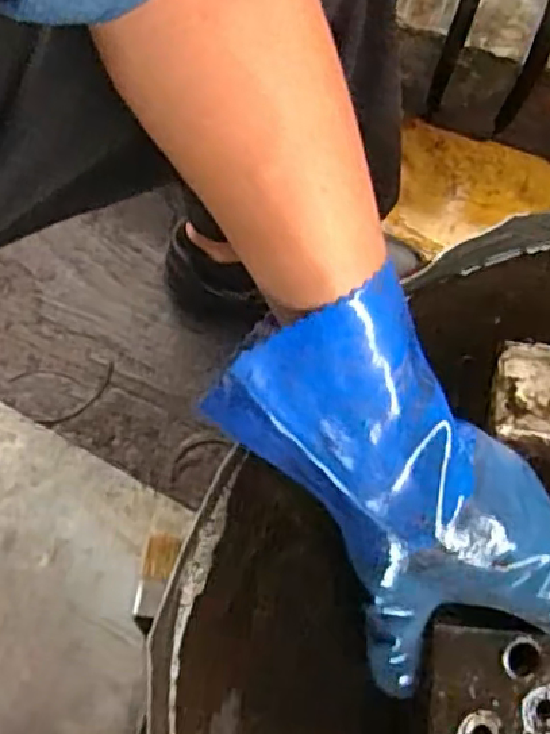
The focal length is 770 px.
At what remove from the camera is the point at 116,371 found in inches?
32.32

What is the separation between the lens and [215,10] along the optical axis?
10.42 inches

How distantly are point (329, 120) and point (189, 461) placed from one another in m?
0.54

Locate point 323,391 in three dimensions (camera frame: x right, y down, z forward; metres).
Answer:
(0.021, 0.008, 0.337)

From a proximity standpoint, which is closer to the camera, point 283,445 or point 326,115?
point 326,115

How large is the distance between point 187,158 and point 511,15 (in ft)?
1.87

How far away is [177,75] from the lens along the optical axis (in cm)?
28.5

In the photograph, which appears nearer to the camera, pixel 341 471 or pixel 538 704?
pixel 341 471

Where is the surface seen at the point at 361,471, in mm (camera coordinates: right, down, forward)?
(38, 43, 349)

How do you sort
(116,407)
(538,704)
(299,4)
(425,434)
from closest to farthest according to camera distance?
1. (299,4)
2. (425,434)
3. (538,704)
4. (116,407)

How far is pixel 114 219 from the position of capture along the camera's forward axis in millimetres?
865

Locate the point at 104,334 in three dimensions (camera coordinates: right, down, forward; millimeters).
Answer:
(-184, -39, 829)

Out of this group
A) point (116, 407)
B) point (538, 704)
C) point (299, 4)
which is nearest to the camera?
point (299, 4)

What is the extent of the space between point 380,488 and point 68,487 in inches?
19.83

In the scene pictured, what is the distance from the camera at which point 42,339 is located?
0.83 meters

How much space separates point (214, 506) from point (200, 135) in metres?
0.26

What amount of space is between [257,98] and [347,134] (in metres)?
0.05

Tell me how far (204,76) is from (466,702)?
1.003 feet

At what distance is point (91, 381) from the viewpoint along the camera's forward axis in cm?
81.7

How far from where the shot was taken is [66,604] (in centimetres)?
76.2

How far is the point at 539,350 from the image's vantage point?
1.415ft

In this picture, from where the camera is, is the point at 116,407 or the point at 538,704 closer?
the point at 538,704

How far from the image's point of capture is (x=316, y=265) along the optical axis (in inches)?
12.56
